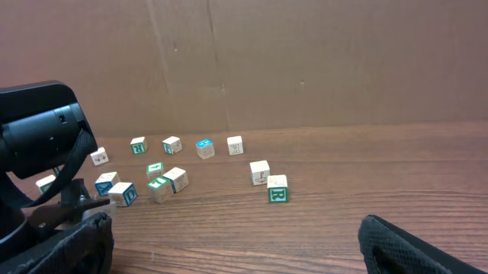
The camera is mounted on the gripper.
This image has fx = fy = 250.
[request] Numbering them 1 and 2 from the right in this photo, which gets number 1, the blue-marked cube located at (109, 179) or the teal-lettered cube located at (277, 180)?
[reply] the teal-lettered cube
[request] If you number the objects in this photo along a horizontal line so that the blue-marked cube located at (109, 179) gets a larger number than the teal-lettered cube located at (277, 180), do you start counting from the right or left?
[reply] right
